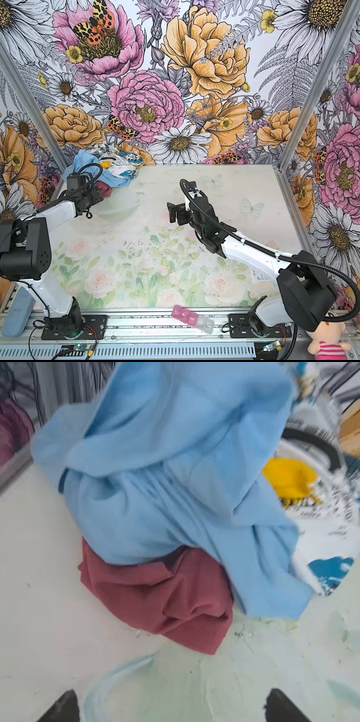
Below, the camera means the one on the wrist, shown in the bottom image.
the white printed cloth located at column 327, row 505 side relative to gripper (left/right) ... right
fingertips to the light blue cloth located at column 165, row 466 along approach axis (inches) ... 5
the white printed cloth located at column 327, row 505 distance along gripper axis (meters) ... 0.14
